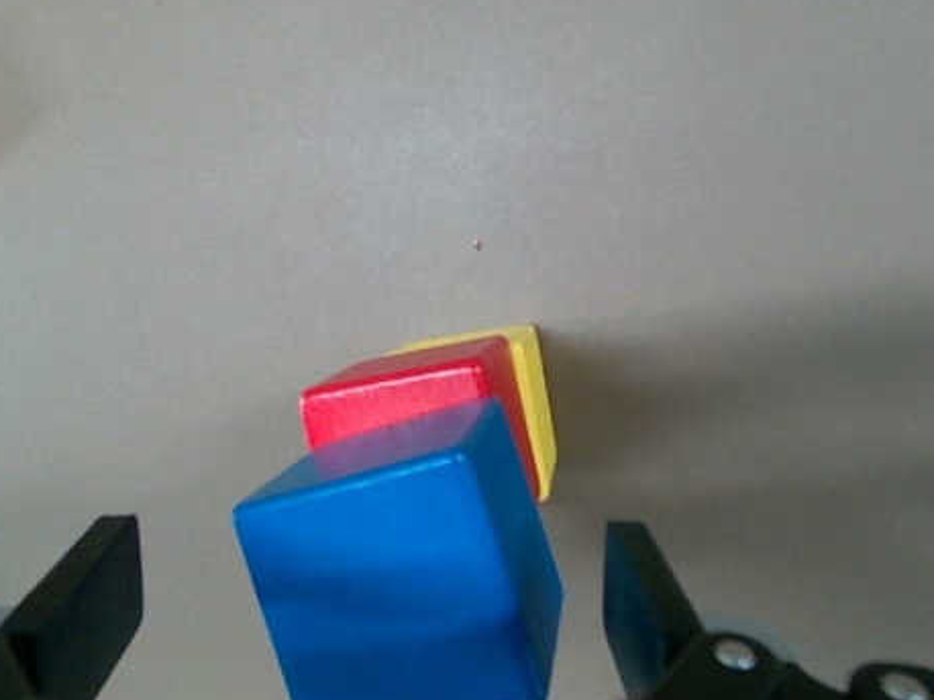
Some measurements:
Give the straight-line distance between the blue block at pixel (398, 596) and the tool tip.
approx 0.8 inches
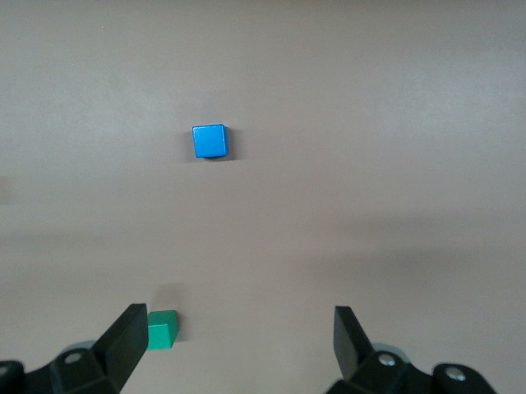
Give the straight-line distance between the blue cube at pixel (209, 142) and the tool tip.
approx 15.1 inches
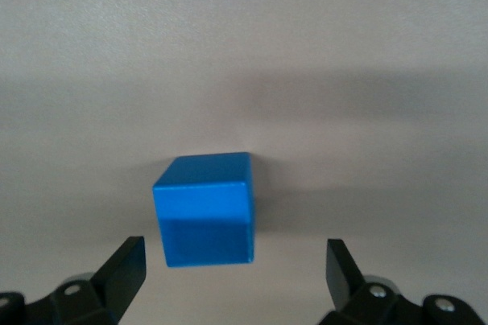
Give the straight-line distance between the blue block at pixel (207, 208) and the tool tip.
approx 1.0 inches
